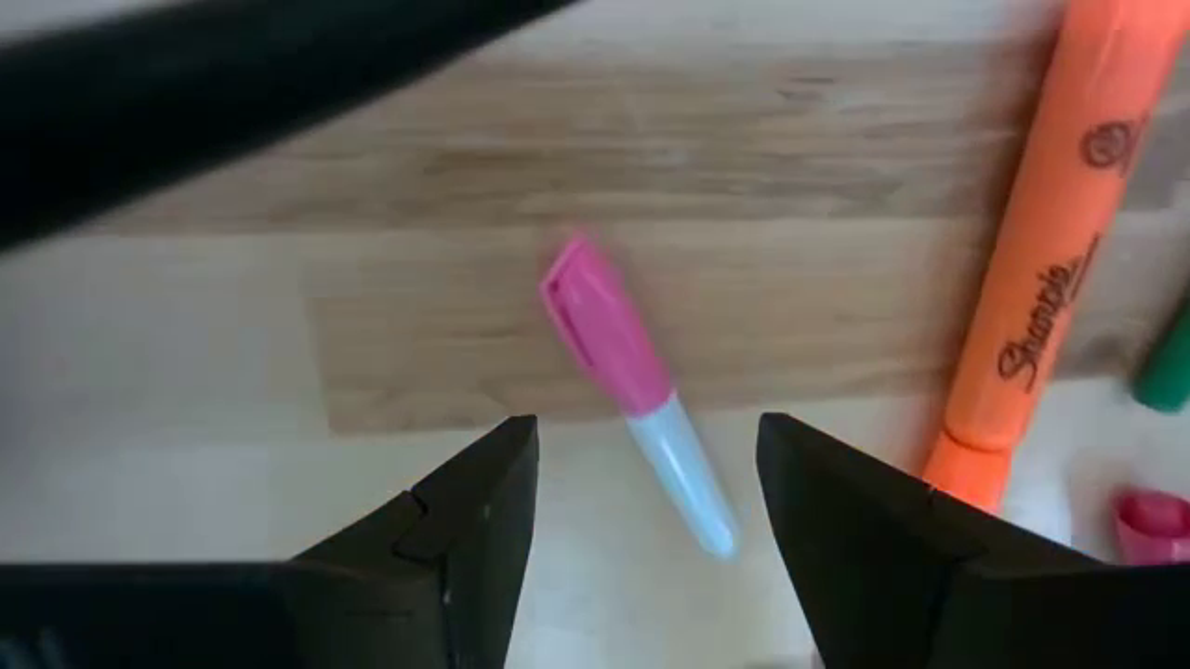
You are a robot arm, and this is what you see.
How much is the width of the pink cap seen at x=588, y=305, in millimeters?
15 millimeters
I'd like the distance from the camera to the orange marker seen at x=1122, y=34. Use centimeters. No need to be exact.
11 centimeters
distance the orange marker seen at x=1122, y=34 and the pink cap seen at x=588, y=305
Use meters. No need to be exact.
0.11 meters
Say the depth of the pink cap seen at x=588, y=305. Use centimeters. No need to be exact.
12 centimeters
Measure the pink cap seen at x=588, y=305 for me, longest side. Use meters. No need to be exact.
0.04 meters
